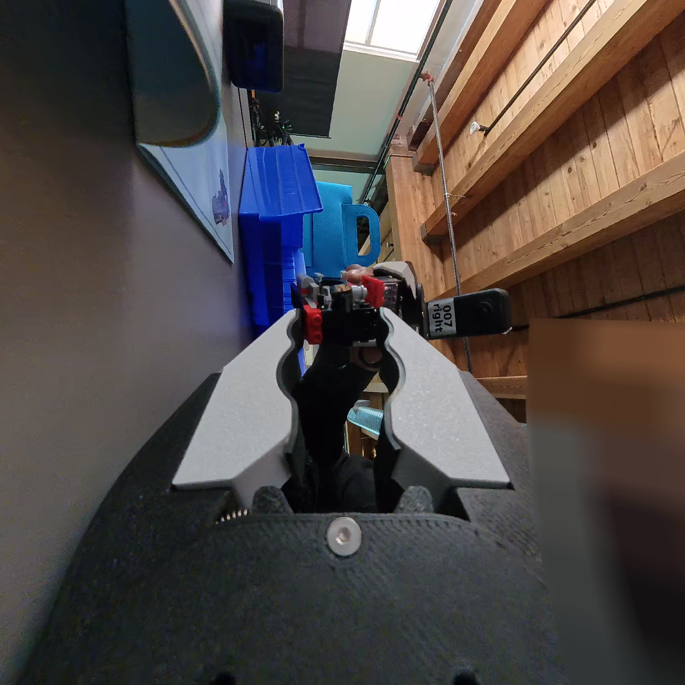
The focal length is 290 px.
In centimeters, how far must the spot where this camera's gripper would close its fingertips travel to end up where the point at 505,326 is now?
20.7

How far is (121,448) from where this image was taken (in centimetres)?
7.7

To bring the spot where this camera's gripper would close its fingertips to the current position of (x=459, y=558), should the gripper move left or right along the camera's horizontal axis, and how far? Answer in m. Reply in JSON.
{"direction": "right", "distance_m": 0.019}

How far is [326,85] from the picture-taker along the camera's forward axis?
12.502ft

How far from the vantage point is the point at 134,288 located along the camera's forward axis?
0.087 m

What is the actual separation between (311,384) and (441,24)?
4.526m

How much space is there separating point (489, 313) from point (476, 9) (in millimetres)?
4779

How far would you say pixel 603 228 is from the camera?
2.047 m

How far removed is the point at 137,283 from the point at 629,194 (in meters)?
2.828

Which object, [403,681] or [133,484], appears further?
[133,484]

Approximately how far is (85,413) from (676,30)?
3.516 m

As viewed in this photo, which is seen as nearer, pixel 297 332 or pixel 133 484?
pixel 133 484

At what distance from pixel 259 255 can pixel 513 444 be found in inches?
14.80

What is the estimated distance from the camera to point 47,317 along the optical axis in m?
0.054

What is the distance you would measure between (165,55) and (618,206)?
2818 mm

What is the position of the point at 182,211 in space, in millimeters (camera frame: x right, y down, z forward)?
(-76, -63, 137)

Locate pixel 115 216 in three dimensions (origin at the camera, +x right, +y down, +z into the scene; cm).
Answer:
(-6.2, -3.4, 7.9)

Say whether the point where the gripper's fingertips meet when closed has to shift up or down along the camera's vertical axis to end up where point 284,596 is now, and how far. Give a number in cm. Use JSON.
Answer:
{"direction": "down", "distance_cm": 5.5}

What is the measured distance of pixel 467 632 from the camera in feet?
0.133

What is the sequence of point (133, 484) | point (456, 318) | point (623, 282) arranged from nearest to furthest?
1. point (133, 484)
2. point (456, 318)
3. point (623, 282)

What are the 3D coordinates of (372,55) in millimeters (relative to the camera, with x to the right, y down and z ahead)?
(370, -3574, 3574)

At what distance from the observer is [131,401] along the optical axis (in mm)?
83

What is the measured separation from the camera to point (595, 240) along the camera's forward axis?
2244mm

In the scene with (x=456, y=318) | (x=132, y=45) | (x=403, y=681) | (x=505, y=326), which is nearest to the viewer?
(x=403, y=681)

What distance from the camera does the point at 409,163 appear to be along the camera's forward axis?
15.638 ft

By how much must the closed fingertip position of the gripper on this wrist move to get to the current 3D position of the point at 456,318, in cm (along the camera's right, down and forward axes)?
(12.4, -1.0, 15.9)
